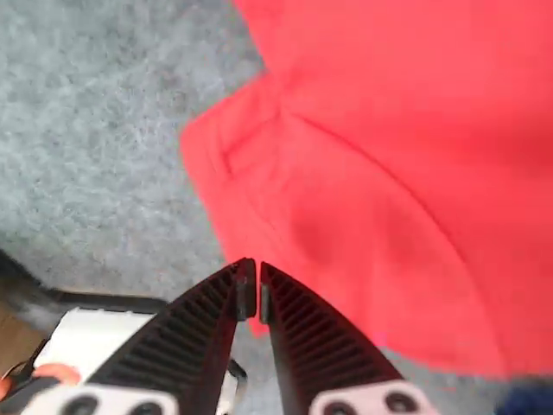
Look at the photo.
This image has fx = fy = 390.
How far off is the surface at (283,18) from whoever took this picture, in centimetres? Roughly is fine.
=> The surface at (283,18) sits about 11 centimetres away.
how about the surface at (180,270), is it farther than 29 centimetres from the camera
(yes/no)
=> no
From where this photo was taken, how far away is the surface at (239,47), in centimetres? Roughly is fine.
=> Maybe 12 centimetres.
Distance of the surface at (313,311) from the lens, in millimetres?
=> Roughly 109 millimetres.
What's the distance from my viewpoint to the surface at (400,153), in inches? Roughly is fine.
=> It's roughly 5 inches from the lens.
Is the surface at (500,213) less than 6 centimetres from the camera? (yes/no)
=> no
